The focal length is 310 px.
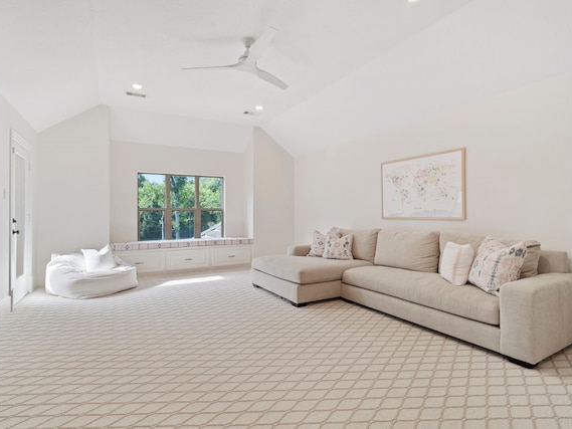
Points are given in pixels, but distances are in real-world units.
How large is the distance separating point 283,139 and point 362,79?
2.61 meters

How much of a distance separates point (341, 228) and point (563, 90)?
3280 millimetres

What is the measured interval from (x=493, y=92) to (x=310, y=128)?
9.48 feet

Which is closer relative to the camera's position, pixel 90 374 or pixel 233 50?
pixel 90 374

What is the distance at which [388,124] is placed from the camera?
465cm

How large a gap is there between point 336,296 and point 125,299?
2781mm

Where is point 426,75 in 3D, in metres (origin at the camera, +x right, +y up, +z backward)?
(1.60, 1.58, -3.61)

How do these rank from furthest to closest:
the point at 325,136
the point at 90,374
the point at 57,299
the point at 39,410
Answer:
the point at 325,136 → the point at 57,299 → the point at 90,374 → the point at 39,410

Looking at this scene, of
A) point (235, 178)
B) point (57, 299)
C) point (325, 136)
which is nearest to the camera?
point (57, 299)

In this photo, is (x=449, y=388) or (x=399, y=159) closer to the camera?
(x=449, y=388)

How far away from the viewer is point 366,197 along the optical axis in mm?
5123

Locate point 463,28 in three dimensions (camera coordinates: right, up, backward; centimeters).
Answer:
(162, 170, -290)

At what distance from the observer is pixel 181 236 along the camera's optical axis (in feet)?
21.3

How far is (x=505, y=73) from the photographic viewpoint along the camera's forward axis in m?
3.20

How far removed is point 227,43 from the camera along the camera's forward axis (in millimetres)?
3221

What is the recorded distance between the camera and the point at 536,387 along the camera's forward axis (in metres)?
2.06

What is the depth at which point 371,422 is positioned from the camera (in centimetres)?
169

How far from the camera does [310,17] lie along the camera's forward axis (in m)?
2.82

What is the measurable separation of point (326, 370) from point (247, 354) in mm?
654

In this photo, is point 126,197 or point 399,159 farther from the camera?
point 126,197

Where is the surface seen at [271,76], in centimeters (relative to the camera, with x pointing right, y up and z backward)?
(-16, 151, -341)

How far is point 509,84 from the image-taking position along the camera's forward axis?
3282mm

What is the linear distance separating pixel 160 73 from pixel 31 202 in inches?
106
